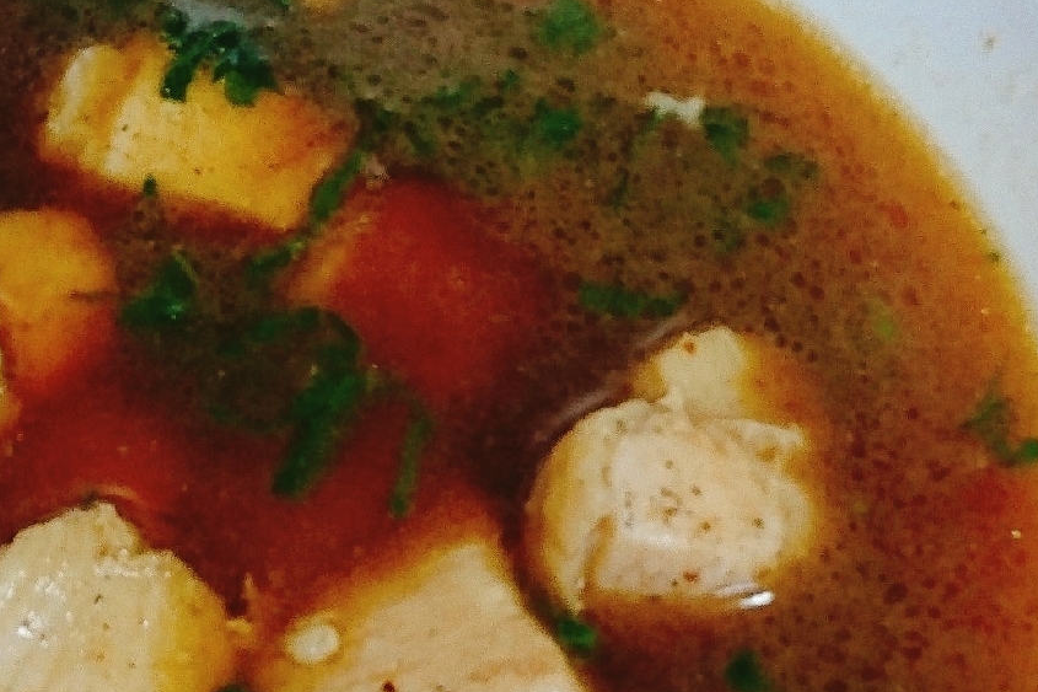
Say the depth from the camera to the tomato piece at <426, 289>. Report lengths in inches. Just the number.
13.5
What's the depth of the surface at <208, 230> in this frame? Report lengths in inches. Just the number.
13.7
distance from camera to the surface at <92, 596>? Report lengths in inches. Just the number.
12.5
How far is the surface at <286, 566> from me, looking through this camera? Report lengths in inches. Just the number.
12.8
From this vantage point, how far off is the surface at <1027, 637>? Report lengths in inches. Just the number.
12.3
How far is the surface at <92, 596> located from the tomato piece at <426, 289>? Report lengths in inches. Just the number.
2.0
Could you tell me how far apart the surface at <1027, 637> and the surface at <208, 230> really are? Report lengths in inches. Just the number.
3.9
